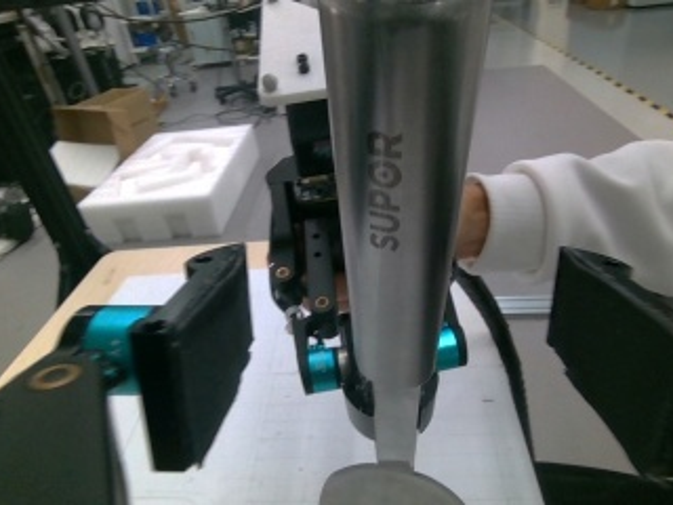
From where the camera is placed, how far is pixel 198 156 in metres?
2.218

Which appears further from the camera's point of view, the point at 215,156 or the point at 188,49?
the point at 188,49

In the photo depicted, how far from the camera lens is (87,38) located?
3.282m

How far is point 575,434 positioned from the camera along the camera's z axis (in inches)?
39.44

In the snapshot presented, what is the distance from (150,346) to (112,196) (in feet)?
6.918

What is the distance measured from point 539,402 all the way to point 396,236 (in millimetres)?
1164

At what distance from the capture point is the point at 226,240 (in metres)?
1.921

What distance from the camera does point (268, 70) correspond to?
0.166 meters

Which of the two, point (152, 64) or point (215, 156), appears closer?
point (215, 156)

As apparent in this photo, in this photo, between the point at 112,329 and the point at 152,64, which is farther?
the point at 152,64

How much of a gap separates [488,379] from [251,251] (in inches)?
15.91

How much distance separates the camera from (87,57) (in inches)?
127.38

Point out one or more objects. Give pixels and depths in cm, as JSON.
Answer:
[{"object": "steel handle", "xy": [404, 190], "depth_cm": 8.3}]

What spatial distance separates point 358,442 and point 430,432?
67mm

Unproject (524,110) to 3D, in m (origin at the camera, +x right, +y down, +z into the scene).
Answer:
(1.180, -0.889, 2.799)

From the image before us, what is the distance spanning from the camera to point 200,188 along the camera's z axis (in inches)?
76.26

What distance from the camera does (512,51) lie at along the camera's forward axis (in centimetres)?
406.7

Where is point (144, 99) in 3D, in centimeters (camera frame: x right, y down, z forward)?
(-115.3, -91.7, 278.4)
